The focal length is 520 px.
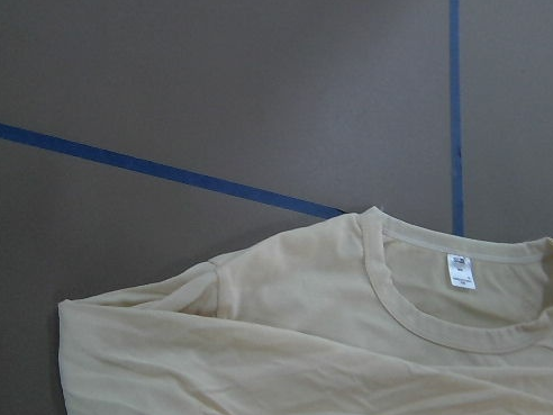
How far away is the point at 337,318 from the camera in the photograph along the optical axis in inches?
14.46

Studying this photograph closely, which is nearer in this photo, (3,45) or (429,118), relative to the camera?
(3,45)

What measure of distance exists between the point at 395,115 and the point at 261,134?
0.121 metres

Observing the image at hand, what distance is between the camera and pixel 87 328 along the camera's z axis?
0.312 m

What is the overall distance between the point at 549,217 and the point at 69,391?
15.69 inches

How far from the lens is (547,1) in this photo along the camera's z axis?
549mm

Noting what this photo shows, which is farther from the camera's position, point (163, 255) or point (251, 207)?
point (251, 207)

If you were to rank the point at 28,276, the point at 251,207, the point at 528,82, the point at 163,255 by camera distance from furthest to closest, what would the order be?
the point at 528,82 → the point at 251,207 → the point at 163,255 → the point at 28,276

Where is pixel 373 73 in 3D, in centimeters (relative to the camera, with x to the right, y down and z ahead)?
(8.2, -11.4, 44.7)

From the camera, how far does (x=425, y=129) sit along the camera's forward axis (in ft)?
1.466

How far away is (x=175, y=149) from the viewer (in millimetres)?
369

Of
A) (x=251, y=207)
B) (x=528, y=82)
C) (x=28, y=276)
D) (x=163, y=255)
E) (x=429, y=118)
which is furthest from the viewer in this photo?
(x=528, y=82)

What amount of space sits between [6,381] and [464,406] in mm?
300

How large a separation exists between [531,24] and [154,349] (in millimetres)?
473

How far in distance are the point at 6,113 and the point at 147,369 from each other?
193mm

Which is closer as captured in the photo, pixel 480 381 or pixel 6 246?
pixel 6 246

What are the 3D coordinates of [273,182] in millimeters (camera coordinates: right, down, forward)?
(-2, -18, 387)

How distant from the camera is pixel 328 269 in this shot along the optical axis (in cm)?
37.6

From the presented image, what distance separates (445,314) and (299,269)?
0.117 m

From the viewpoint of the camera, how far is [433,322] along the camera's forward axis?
0.391m

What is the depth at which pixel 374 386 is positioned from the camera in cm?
35.8

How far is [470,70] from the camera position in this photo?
484mm

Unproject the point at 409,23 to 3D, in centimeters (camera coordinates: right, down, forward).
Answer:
(12.1, -16.7, 47.9)
